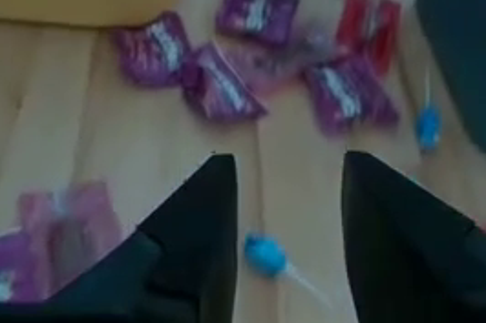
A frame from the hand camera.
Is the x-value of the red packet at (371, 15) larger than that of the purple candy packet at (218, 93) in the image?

yes

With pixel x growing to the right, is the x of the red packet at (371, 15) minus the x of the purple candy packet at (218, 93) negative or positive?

positive

